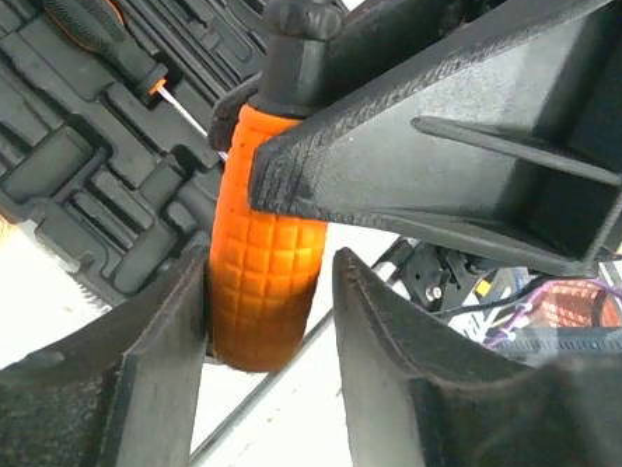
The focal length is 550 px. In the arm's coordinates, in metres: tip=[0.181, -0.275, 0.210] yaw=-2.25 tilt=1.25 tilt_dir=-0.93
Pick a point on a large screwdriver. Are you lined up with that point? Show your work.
Large screwdriver: at (266, 257)
Going straight down, the gripper lands at: (269, 256)
Gap right in the image ≈ -0.018 m
Gap up in the image ≈ -0.005 m
Image right, in the arm's axes = (cos(yaw), sin(yaw)) = (cos(-2.25), sin(-2.25)) = (-0.628, -0.778)
Image up, in the arm's axes = (-sin(yaw), cos(yaw)) = (0.778, -0.628)
Move = gap right × image right + gap up × image up = -0.018 × (-0.628, -0.778) + (-0.005) × (0.778, -0.628) = (0.007, 0.017) m
New position = tip + move = (0.181, -0.275) + (0.007, 0.017) = (0.188, -0.258) m
Length of the move = √(0.007² + 0.017²) = 0.018 m
Lined up (within 0.02 m)? 0.018 < 0.02, so yes
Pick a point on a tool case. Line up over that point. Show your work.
Tool case: at (35, 121)
Going straight down, the gripper lands at: (269, 256)
Gap right in the image ≈ -0.031 m
Gap up in the image ≈ 0.092 m
Image right, in the arm's axes = (cos(yaw), sin(yaw)) = (cos(-2.25), sin(-2.25)) = (-0.628, -0.778)
Image up, in the arm's axes = (-sin(yaw), cos(yaw)) = (0.778, -0.628)
Move = gap right × image right + gap up × image up = -0.031 × (-0.628, -0.778) + 0.092 × (0.778, -0.628) = (0.091, -0.034) m
New position = tip + move = (0.181, -0.275) + (0.091, -0.034) = (0.272, -0.309) m
Length of the move = √(0.091² + (-0.034)²) = 0.097 m
Lined up before moving (within 0.02 m)? 0.097 ≥ 0.02, so no
